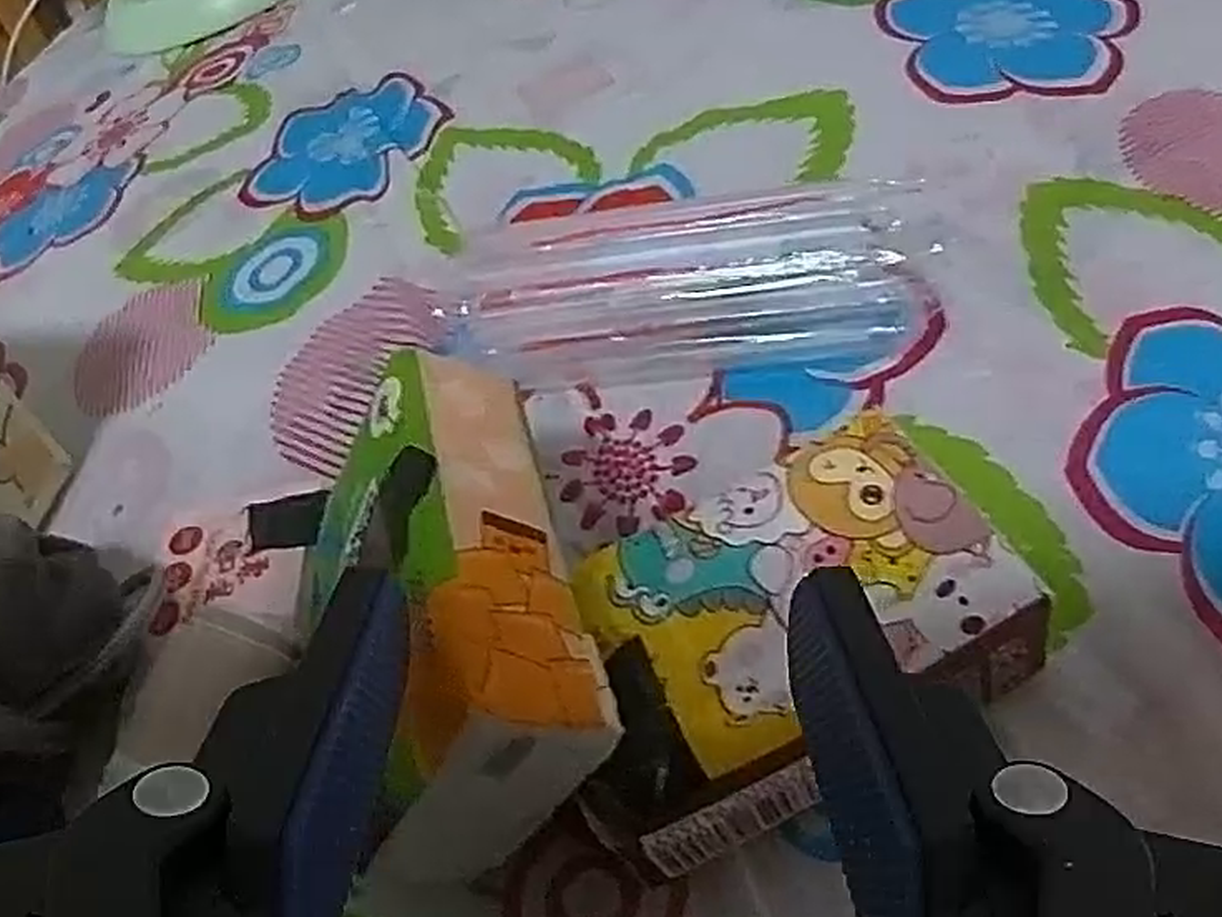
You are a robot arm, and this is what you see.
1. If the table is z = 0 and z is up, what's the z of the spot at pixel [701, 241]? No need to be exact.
1 in
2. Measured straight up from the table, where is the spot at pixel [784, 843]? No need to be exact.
0 in
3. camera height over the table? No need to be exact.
6 in
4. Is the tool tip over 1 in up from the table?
Yep
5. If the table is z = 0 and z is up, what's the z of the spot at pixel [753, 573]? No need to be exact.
1 in
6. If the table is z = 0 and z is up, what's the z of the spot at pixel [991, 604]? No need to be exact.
1 in
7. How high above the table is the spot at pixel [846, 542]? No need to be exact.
1 in
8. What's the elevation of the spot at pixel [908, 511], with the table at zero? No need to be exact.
1 in
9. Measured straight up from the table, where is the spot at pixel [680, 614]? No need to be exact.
1 in
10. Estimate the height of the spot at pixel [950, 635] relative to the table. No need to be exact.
1 in
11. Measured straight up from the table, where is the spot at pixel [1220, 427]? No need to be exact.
0 in
